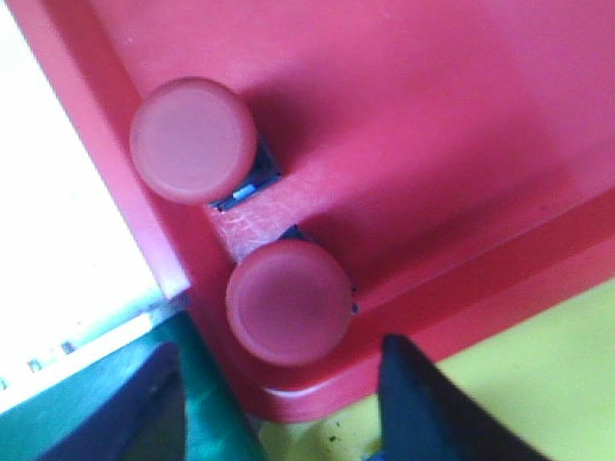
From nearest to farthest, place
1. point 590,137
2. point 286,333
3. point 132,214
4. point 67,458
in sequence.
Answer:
point 67,458 < point 286,333 < point 132,214 < point 590,137

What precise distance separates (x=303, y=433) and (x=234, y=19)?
0.171 metres

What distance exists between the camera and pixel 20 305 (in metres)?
0.258

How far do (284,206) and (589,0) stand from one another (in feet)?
0.476

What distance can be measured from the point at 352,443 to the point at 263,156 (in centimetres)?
12.8

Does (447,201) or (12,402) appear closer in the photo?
(12,402)

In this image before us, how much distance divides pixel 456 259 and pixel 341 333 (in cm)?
9.0

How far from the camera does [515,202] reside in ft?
0.802

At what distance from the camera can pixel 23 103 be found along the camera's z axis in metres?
0.253

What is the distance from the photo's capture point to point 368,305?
0.249 meters

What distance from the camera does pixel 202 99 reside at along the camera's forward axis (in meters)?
0.171

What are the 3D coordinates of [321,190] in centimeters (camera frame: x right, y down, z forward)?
(0.6, -1.7, 24.7)

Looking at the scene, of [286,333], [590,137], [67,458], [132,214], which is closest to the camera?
[67,458]

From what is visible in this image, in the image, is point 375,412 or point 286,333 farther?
point 375,412

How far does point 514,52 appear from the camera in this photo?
0.789ft

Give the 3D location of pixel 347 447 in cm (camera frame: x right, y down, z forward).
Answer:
(1.7, 9.2, 25.2)

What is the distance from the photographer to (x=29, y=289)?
0.845ft

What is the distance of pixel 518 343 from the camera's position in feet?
0.813

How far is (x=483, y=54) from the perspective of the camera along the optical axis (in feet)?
0.791

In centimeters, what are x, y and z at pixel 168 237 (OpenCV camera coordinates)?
(-5.3, 0.3, 22.1)

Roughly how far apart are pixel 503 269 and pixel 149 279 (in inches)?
5.78

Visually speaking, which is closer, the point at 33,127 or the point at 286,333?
the point at 286,333

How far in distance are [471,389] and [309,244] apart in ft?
0.388
